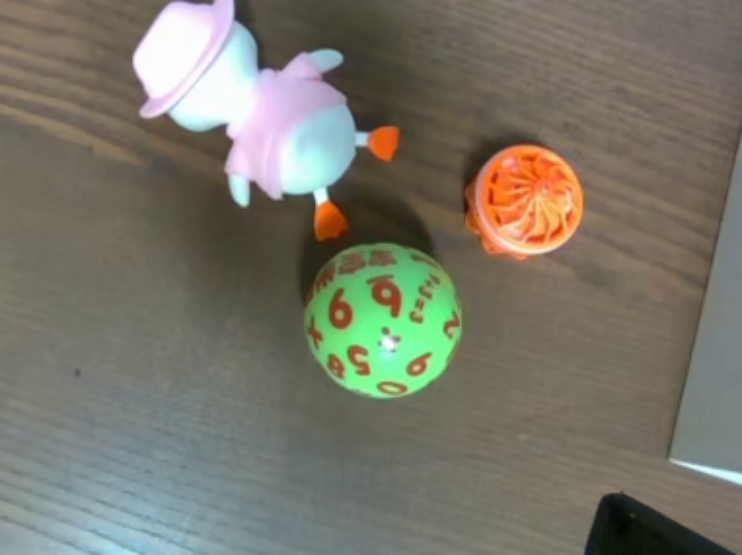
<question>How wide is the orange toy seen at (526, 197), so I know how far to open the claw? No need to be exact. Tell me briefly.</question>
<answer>5 cm wide.</answer>
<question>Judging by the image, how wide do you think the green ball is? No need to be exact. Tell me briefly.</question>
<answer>My estimate is 6 cm.</answer>
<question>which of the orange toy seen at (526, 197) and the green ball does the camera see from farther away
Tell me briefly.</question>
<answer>The orange toy sits farther back.</answer>
